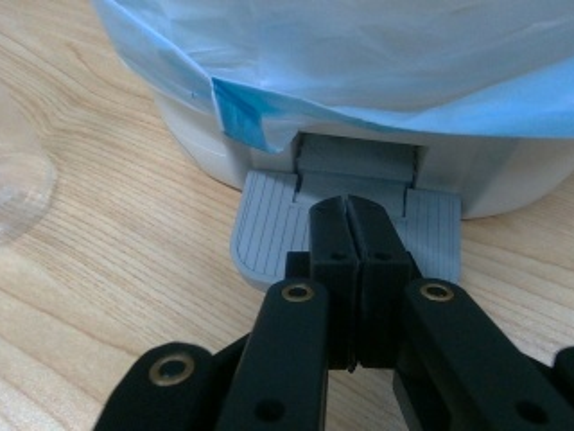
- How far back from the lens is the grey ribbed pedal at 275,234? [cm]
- Approx. 9.9 centimetres.
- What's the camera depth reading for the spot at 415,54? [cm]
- Approx. 6.2 centimetres.
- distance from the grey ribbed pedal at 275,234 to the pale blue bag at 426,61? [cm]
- Approx. 5.4 centimetres.
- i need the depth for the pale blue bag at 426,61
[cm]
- Approx. 6.2 centimetres.
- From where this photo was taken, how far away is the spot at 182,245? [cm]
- Approx. 13.2 centimetres.
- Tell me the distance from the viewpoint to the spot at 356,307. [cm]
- Approx. 7.8 centimetres.
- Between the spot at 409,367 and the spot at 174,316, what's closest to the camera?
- The spot at 409,367.
